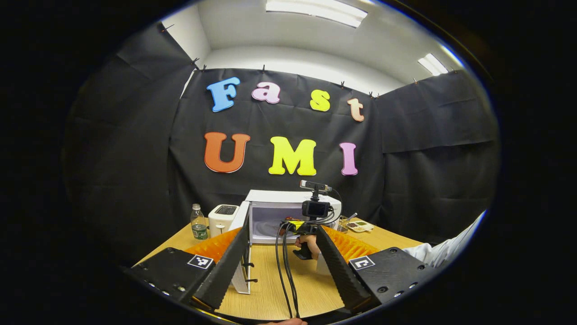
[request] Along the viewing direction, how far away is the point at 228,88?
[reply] 90.0 centimeters.
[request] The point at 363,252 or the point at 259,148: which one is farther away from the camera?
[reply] The point at 259,148.
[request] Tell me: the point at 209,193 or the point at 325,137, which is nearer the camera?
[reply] The point at 209,193.
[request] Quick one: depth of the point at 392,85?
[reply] 144.2 centimeters.
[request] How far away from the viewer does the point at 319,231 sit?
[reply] 13.6 centimeters.
